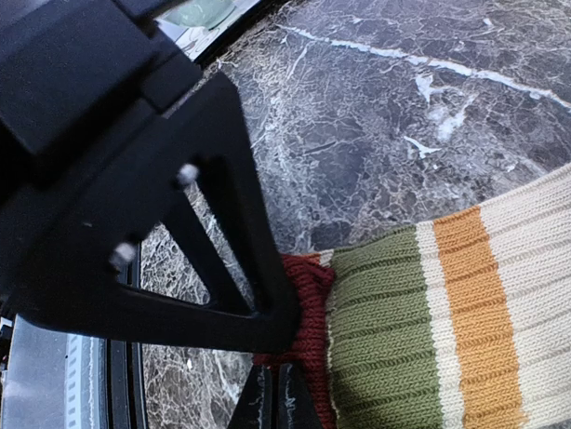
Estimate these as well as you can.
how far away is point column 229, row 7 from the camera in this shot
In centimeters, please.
The camera is 35.8 centimeters from point column 229, row 7.
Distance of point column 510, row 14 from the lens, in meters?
Roughly 0.112 meters from the viewpoint.
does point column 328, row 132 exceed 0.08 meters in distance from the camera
yep
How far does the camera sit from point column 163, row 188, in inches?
About 2.4 inches.
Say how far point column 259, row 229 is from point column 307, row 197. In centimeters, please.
Straight line: 5.8 centimeters.
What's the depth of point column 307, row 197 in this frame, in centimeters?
Roughly 14.0 centimeters.
